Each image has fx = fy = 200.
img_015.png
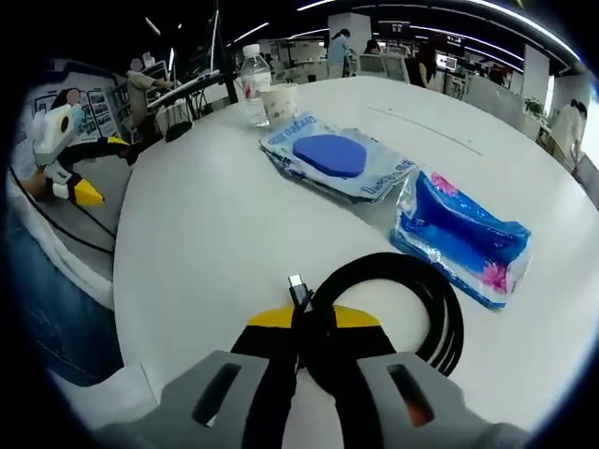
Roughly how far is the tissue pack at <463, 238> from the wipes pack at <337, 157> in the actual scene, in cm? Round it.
17 centimeters.
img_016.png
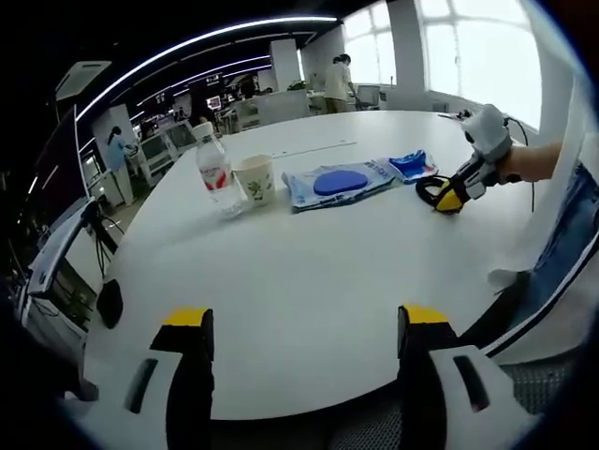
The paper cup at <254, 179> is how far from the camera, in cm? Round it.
33 centimeters.
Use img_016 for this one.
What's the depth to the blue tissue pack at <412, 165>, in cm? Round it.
40 centimeters.
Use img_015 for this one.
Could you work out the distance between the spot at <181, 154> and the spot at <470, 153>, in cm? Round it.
57 centimeters.
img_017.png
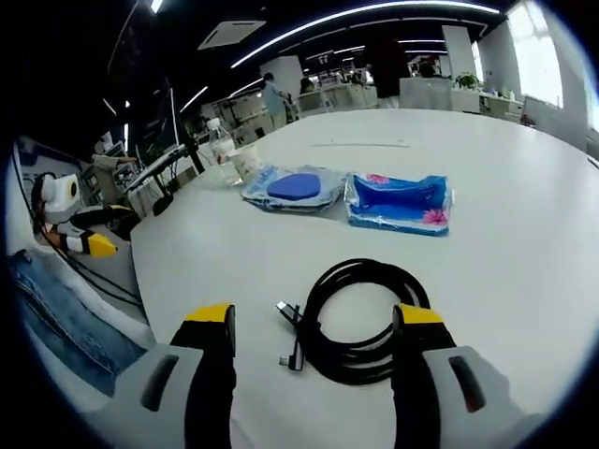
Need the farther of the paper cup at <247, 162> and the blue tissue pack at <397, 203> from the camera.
The paper cup.
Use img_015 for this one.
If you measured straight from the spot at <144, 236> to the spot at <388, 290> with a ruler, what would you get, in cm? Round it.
28 centimeters.
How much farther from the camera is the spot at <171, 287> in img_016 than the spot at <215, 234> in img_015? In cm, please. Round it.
6 centimeters.
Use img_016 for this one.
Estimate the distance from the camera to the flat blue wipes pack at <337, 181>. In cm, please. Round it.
38 centimeters.
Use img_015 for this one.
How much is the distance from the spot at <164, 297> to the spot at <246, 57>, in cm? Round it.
40 centimeters.
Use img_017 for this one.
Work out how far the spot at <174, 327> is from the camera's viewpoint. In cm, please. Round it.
17 centimeters.
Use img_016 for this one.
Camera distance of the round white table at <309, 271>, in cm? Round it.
24 centimeters.
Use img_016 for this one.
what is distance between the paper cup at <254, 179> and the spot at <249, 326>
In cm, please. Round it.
24 centimeters.
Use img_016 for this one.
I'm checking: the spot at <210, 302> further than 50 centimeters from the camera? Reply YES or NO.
NO.
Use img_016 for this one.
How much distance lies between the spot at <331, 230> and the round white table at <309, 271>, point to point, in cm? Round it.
8 centimeters.
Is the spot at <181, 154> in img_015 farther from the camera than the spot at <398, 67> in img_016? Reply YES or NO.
NO.
